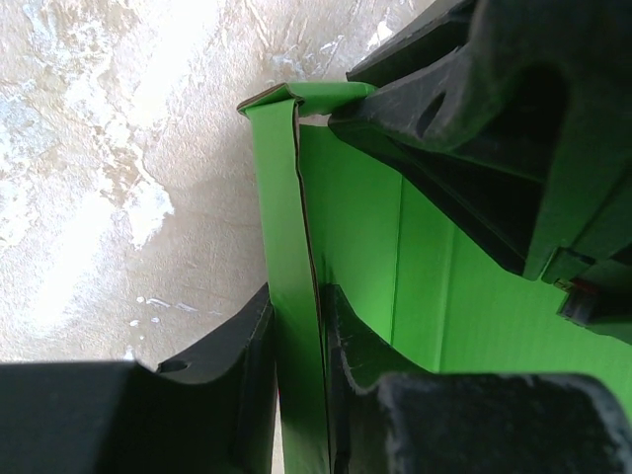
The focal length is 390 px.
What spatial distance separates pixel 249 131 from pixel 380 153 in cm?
5.1

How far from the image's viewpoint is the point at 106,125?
0.428 feet

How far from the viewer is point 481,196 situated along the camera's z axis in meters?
0.10

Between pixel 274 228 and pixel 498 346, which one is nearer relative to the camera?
pixel 274 228

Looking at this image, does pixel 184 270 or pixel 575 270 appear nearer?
pixel 575 270

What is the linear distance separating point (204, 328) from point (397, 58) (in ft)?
0.40

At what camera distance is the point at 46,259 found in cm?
13.5

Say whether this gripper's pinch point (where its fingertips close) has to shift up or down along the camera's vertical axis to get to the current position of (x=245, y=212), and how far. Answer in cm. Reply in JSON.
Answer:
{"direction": "up", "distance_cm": 3.5}

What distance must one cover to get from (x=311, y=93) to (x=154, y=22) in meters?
0.07

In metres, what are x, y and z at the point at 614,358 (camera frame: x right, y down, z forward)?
(0.105, 0.043, 0.137)

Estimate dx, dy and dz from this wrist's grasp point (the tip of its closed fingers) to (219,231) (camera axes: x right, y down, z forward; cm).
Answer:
(-3.1, -2.8, 0.0)

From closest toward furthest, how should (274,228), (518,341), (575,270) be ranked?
(575,270) → (274,228) → (518,341)

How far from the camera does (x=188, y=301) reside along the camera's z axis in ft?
0.50

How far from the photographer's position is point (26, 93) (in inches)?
4.82

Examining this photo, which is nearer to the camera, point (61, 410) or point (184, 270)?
point (61, 410)

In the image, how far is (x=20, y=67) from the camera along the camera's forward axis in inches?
4.74

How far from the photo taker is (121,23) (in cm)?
12.5

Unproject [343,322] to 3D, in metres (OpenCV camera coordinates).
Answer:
(0.006, 0.024, 0.111)

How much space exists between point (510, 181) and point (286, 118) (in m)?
0.06

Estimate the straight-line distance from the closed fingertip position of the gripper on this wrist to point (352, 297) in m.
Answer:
0.02

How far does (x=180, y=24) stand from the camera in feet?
0.42

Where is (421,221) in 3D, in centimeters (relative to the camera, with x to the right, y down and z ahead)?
(4.2, -0.8, 16.5)

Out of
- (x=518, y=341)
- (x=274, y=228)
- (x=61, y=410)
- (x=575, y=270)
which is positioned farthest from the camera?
(x=518, y=341)

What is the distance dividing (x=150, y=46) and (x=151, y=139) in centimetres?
3.1

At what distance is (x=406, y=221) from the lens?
0.17m

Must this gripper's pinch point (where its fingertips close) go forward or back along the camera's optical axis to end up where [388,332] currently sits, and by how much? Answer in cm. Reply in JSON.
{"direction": "forward", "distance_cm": 3.0}
